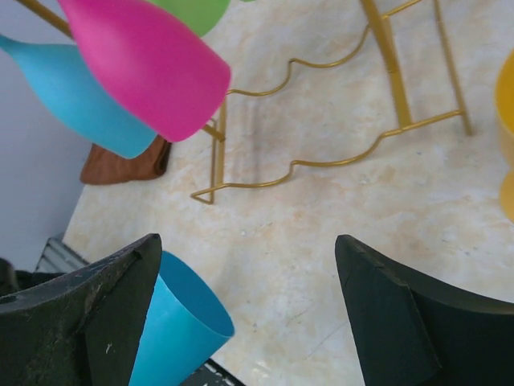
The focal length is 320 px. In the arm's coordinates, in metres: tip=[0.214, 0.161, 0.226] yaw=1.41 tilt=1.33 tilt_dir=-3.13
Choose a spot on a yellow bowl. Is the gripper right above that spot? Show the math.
Yellow bowl: pixel (506, 80)
Going straight down, the gripper lands at: (375, 285)
Offset right in the image ≈ 0.119 m
Offset up in the image ≈ 0.073 m
Image right, in the arm's axes = (cos(yaw), sin(yaw)) = (cos(1.41), sin(1.41)) = (0.160, 0.987)
Image up, in the arm's axes = (-sin(yaw), cos(yaw)) = (-0.987, 0.160)
Move = offset right × image right + offset up × image up = 0.119 × (0.160, 0.987) + 0.073 × (-0.987, 0.160) = (-0.053, 0.129) m
Target = tip + move = (0.214, 0.161) + (-0.053, 0.129) = (0.161, 0.290) m
Distance to move = √((-0.053)² + 0.129²) = 0.139 m
Lined up (within 0.02 m)? 0.139 ≥ 0.02, so no
